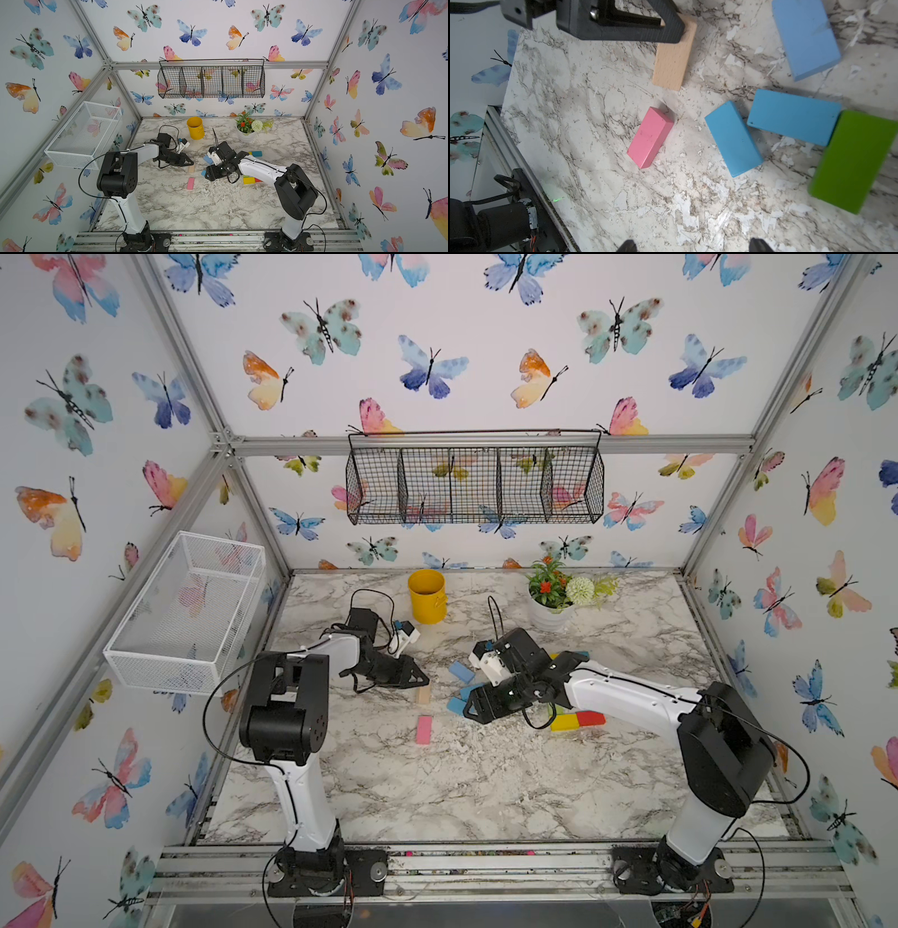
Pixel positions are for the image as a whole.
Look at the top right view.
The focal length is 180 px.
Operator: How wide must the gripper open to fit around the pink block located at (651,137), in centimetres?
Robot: 3.2 cm
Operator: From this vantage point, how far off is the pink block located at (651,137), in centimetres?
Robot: 20.1 cm
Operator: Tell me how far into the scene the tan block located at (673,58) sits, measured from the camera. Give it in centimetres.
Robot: 16.0 cm
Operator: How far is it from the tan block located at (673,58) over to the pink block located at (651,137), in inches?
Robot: 3.1 in
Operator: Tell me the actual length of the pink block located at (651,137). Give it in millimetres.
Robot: 63 mm
